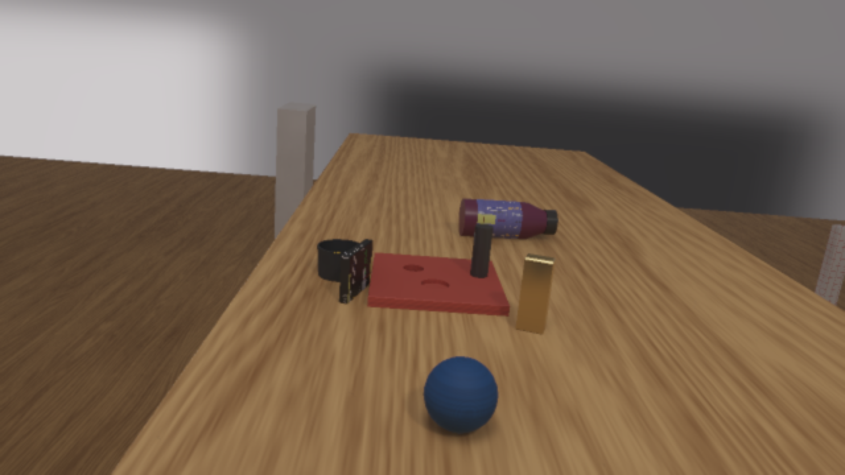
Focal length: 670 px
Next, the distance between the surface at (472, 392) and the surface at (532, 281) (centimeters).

17.5 cm

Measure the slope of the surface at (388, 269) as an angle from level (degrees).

0°

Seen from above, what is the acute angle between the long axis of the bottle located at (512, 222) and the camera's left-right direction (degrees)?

5°

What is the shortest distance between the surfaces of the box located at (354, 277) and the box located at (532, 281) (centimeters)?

13.8 cm

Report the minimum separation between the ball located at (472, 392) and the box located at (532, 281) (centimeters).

13.8 cm

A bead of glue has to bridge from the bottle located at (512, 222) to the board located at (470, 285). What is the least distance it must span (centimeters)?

10.0 cm

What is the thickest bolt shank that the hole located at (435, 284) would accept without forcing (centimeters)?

2.5 cm

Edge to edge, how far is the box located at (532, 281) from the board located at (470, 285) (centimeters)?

1.5 cm

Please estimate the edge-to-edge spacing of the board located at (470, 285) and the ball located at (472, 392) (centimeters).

15.4 cm

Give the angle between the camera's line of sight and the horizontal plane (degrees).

16°

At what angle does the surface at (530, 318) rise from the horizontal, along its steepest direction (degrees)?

90°

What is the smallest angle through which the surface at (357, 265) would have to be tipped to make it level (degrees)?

90°

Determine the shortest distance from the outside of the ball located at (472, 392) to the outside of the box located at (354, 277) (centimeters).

17.2 cm

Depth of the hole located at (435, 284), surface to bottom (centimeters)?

0.4 cm

